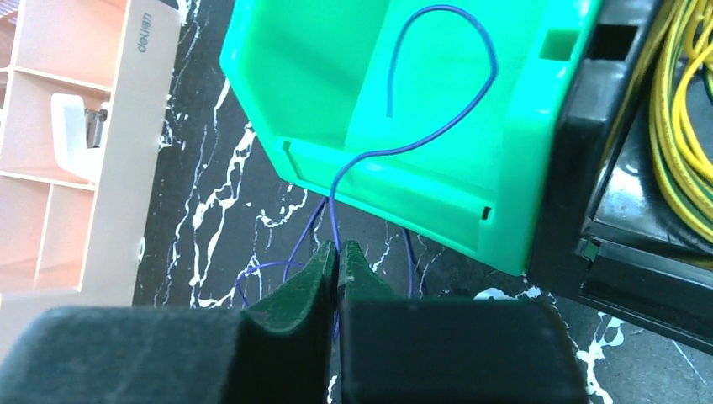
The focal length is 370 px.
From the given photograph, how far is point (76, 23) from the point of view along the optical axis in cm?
29.7

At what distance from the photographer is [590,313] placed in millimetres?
134

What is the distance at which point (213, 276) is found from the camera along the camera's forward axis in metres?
0.26

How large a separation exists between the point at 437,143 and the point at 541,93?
0.307 ft

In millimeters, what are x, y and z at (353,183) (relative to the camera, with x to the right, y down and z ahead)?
(-1, -9, 149)

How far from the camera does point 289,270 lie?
0.22 m

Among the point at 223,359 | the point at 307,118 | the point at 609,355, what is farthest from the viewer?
the point at 307,118

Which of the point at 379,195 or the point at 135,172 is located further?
the point at 135,172

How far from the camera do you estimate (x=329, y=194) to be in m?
0.16

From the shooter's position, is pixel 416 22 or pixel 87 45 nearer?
pixel 416 22

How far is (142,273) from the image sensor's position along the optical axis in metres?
0.32

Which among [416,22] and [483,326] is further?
[416,22]

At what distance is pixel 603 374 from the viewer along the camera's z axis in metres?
0.13

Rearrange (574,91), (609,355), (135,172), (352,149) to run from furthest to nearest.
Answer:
(135,172) → (352,149) → (609,355) → (574,91)

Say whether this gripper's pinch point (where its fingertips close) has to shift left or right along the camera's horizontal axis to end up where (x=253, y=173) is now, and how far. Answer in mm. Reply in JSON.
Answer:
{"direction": "left", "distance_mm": 62}

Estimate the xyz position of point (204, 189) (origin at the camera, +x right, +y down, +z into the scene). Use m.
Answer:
(-0.115, -0.012, 0.274)

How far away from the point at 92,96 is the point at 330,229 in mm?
245

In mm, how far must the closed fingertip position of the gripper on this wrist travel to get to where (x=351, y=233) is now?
48

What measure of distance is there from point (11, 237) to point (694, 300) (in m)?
0.41

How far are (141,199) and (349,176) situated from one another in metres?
0.25

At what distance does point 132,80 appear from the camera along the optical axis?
11.45 inches

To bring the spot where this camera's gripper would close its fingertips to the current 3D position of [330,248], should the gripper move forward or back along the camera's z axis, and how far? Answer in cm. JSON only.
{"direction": "back", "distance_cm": 1.9}

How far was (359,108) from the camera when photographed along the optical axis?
0.20 metres

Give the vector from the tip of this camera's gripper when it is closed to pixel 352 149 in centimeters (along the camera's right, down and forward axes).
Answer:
(0.5, -4.8, 4.5)

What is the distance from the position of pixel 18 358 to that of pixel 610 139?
0.10 meters

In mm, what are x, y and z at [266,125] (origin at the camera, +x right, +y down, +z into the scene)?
(-39, -34, 156)

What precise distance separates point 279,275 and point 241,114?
118mm
